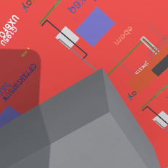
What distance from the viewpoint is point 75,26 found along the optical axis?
0.11m

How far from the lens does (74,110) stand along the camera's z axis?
10.1cm

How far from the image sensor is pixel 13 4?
10.9 centimetres

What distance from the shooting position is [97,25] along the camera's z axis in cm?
11.2

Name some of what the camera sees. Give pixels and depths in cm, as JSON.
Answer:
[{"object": "book", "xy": [120, 24], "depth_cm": 11.2}, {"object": "block", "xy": [75, 165], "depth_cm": 9.5}]

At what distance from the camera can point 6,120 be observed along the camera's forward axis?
12.8 cm
